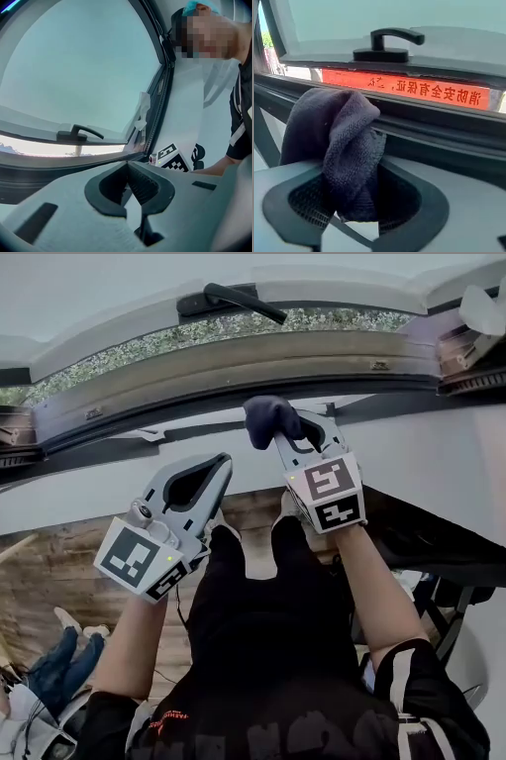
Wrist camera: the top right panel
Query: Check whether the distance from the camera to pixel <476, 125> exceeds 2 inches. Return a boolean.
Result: True
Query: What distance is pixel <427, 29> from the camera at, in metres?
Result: I'd estimate 0.204 metres.
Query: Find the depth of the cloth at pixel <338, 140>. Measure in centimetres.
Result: The depth is 8.4 centimetres.
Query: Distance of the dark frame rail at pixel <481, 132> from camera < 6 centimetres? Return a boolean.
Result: False
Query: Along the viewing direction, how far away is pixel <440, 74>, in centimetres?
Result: Estimated at 21.9 centimetres.
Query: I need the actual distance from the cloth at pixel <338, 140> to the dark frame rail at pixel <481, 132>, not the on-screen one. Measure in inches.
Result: Just about 4.2 inches.
